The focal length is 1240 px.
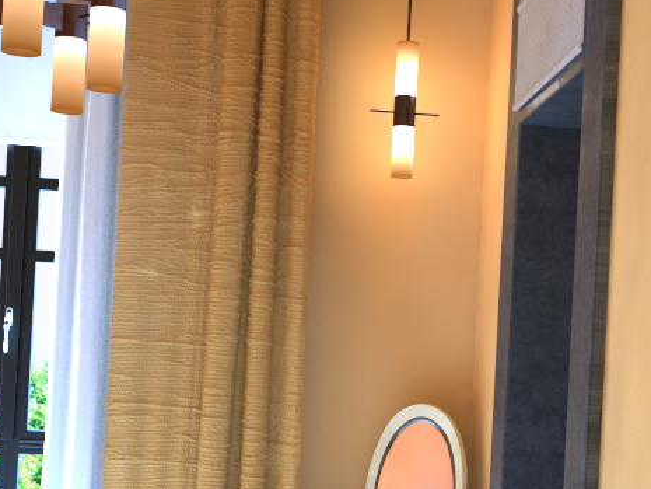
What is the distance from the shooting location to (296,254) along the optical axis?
4878mm

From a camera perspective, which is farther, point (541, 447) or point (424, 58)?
point (424, 58)

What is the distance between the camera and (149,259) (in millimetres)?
4890

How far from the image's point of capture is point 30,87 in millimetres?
5294

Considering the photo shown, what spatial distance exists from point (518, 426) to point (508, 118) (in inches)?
44.3

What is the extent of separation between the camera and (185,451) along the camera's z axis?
15.9ft

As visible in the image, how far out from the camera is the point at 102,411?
492 cm

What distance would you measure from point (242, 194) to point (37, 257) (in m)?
1.00

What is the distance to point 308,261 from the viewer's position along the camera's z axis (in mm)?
4905

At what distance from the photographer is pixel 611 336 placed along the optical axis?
3170 millimetres

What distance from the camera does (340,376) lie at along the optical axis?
16.5 feet

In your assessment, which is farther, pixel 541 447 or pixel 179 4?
pixel 179 4

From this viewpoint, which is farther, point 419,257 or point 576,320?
point 419,257

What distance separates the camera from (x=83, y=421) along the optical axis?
15.8 feet

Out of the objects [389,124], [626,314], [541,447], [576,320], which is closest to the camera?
[626,314]

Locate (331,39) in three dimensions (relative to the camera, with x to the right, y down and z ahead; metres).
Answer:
(0.03, -0.83, 5.16)

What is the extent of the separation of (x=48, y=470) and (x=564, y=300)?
211cm

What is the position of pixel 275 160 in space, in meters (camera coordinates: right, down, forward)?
(-0.19, -0.32, 4.89)

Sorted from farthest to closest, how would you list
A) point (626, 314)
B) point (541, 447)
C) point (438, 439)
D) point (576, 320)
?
point (438, 439)
point (541, 447)
point (576, 320)
point (626, 314)

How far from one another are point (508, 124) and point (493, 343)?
84 centimetres

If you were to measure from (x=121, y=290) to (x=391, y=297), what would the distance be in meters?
1.08

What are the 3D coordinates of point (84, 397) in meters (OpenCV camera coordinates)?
(-0.92, 0.59, 4.81)

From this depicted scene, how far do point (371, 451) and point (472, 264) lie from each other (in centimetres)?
88
